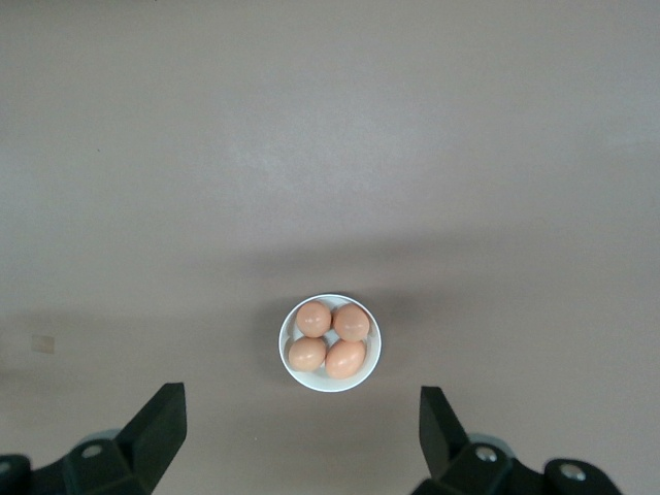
Suppose a gap were cut just big enough for the bowl at [317, 381] to drop through. Could the egg at [344, 360] be dropped through it?
Yes
At the same distance, could all of the egg at [344, 360] be captured in a frame sized to just contain the bowl at [317, 381]?
Yes
